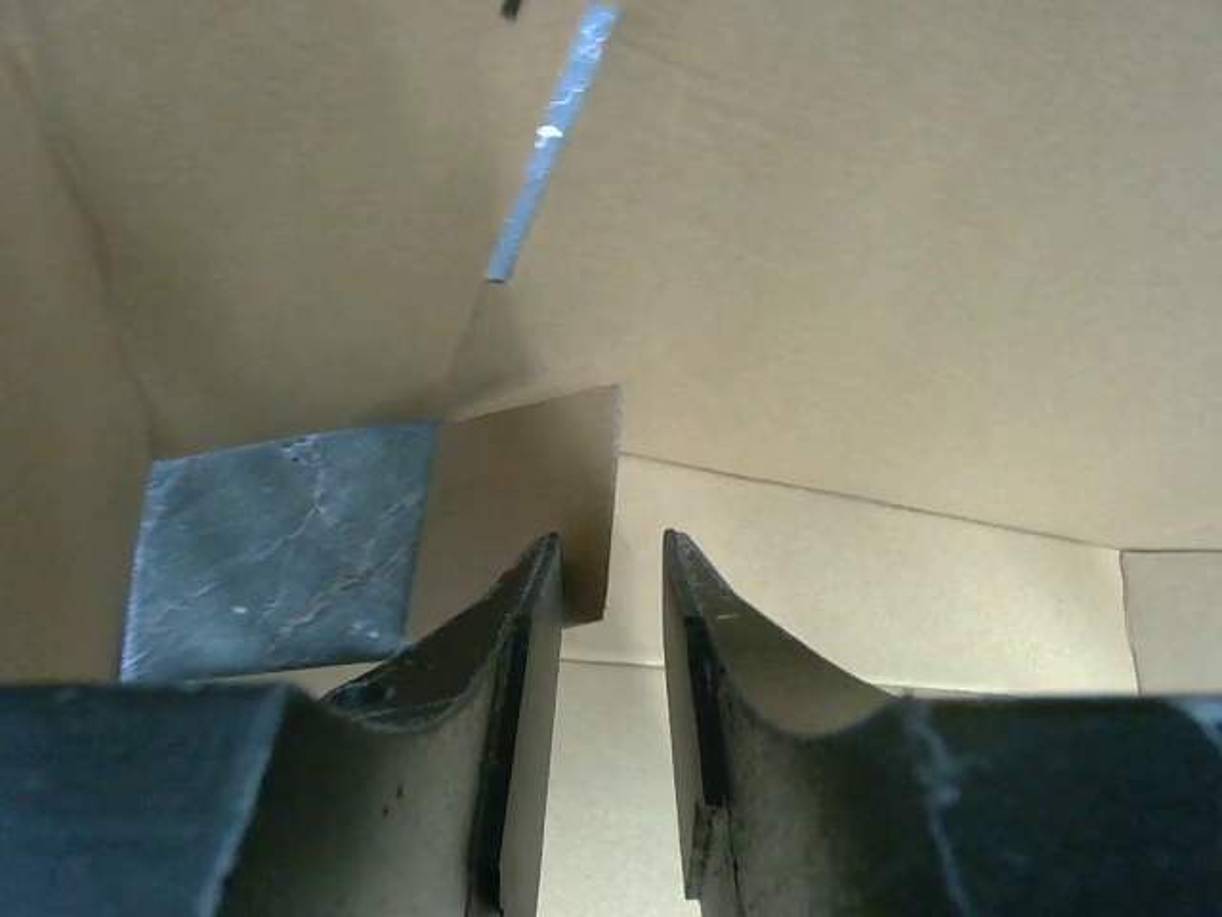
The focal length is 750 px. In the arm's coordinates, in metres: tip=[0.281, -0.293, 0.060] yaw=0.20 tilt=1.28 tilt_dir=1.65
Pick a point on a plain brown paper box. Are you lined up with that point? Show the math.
Plain brown paper box: pixel (884, 253)
Where the gripper would land if lowered vertically: (608, 557)
Error right in the image ~ 0.032 m
Error up in the image ~ 0.046 m
Image right, in the arm's axes = (cos(yaw), sin(yaw)) = (cos(0.20), sin(0.20)) = (0.980, 0.199)
Image up, in the arm's axes = (-sin(yaw), cos(yaw)) = (-0.199, 0.980)
Move = error right * image right + error up * image up = 0.032 * (0.980, 0.199) + 0.046 * (-0.199, 0.980) = (0.022, 0.051) m
New position = tip + move = (0.281, -0.293) + (0.022, 0.051) = (0.303, -0.242) m
Distance to move = sqrt(0.022**2 + 0.051**2) = 0.056 m
Lined up (within 0.02 m)? 0.056 >= 0.02, so no
